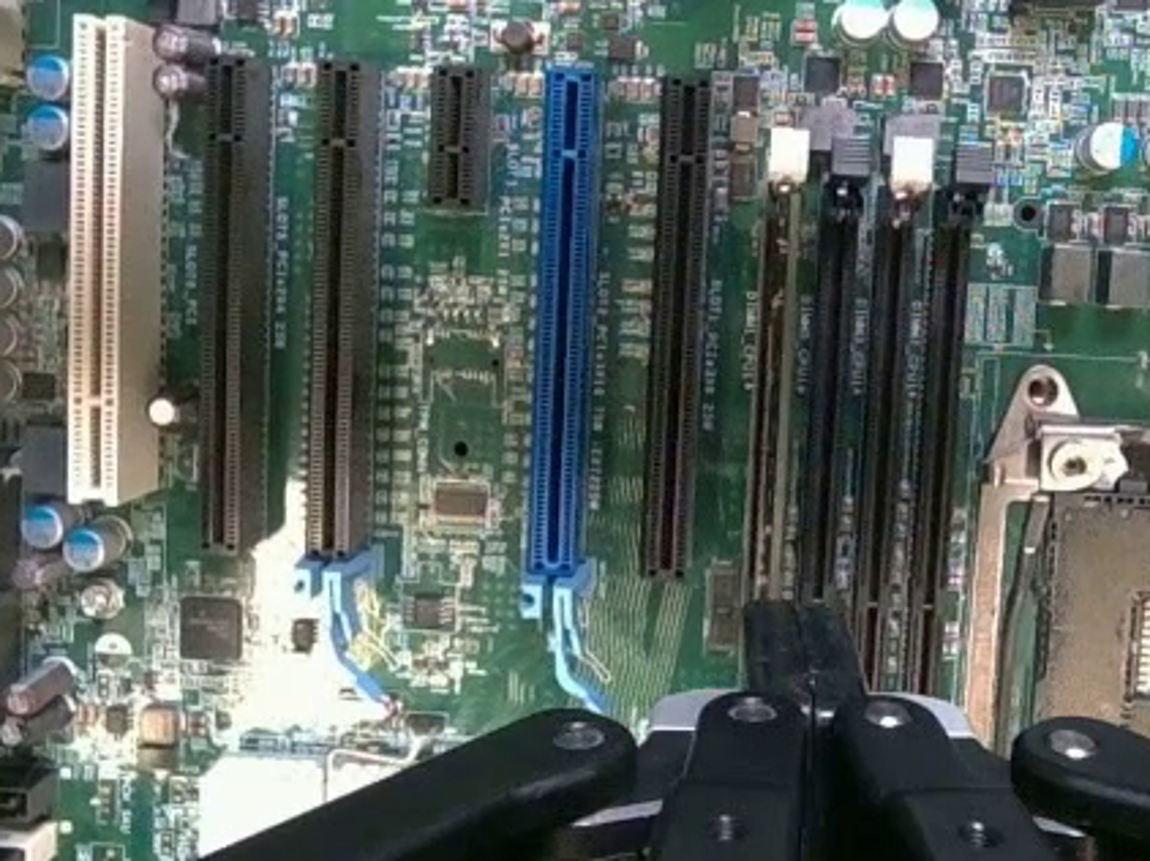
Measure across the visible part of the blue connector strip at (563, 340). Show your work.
Actual size ≈ 9.1 cm
Endpoints: (554, 579), (574, 64)
Size in the image = sqrt((574 - 554)^2 + (579 - 64)^2) = 515 px
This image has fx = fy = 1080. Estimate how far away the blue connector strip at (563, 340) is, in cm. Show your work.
Distance from the camera = focal length * actual size / size in the image = 1080 * 9.1 / 515 = 19.1 cm
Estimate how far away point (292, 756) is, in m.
0.203
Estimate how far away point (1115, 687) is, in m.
0.200
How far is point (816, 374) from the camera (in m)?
0.195
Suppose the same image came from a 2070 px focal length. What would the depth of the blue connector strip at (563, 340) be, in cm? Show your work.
Distance from the camera = focal length * actual size / size in the image = 2070 * 9.1 / 515 = 36.6 cm
